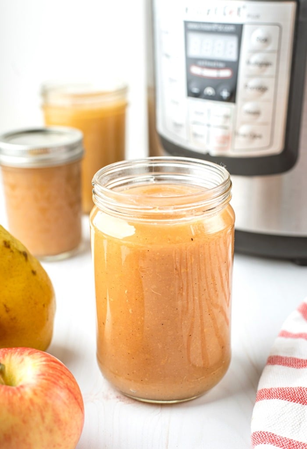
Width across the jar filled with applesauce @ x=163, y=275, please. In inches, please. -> Around 3.1 inches across.
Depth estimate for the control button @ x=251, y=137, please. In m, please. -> It's 0.640 metres away.
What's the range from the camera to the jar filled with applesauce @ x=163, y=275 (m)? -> About 0.493 metres from the camera.
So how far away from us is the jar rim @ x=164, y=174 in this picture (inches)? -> Roughly 21.8 inches from the viewpoint.
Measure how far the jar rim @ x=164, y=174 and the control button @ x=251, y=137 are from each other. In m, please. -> Approximately 0.113 metres.
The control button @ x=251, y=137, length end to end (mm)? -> Roughly 26 millimetres at its longest.
